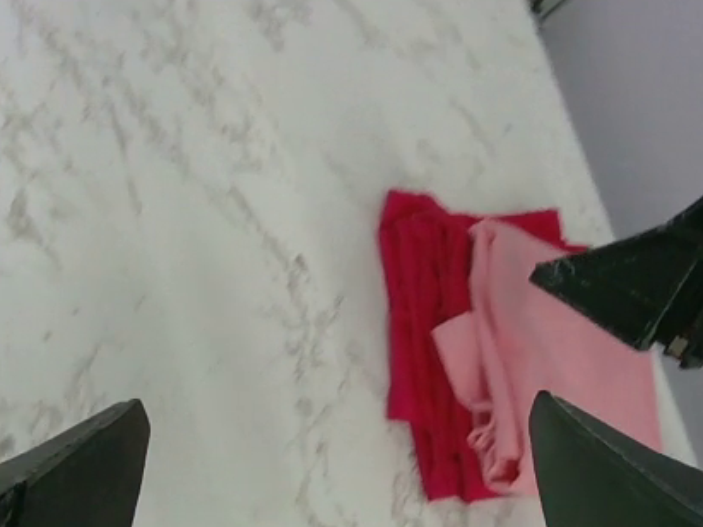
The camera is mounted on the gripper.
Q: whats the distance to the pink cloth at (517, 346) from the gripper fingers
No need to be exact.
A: approx. 36 centimetres
